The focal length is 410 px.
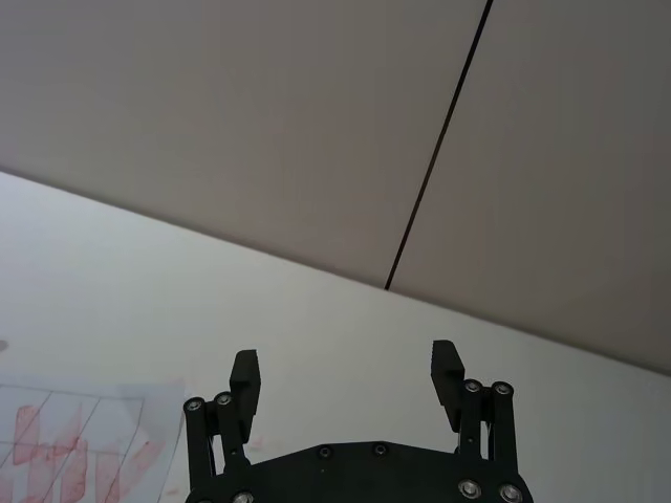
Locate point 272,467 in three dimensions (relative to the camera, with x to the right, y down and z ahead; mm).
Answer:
(-17, 56, 106)

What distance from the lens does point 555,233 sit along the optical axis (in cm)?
42.8

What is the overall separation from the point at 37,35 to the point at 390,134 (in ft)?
1.26

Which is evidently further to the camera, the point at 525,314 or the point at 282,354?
the point at 525,314

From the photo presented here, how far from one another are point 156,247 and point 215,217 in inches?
3.73

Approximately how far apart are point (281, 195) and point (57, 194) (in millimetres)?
232

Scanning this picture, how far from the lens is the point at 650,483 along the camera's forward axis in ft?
1.14

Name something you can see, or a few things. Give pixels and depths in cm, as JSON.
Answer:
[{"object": "paper", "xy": [95, 439], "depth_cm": 26.4}]

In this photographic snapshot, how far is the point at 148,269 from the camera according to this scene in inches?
15.02

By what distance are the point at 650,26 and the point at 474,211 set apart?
0.676ft

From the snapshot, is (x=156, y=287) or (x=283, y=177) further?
(x=283, y=177)

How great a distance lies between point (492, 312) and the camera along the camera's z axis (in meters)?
0.48

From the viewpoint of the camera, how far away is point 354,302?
42.5 centimetres

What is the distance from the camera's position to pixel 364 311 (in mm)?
418

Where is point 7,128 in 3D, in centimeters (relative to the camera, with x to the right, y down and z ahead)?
(-39.1, -14.6, 48.4)

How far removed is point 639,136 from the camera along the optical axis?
0.37m

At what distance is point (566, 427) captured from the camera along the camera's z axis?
1.211 ft

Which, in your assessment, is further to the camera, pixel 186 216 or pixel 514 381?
pixel 186 216
